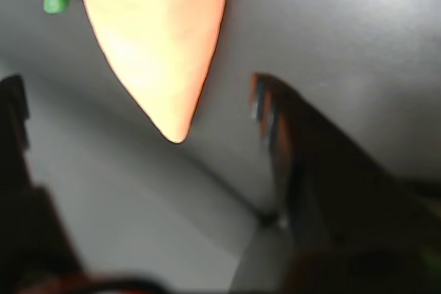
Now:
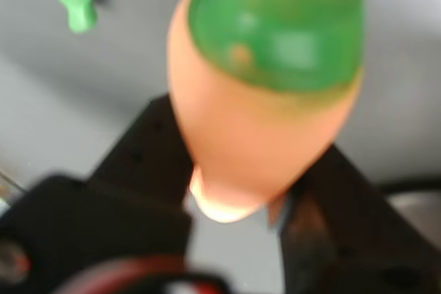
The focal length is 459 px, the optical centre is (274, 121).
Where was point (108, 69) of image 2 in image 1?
[74, 58]
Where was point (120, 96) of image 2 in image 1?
[83, 88]
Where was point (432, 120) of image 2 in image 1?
[367, 115]
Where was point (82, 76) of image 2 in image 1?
[51, 66]
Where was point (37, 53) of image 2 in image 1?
[14, 41]
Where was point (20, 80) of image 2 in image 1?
out of view
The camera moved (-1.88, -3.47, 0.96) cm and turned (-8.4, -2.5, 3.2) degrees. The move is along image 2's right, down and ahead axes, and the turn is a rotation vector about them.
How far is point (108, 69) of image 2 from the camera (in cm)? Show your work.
In image 1: (74, 58)
Lens distortion: too large to triangulate
Depth: about 21.2 cm
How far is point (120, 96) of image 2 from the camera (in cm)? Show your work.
In image 1: (83, 88)
Lens distortion: too large to triangulate
Depth: about 22.7 cm
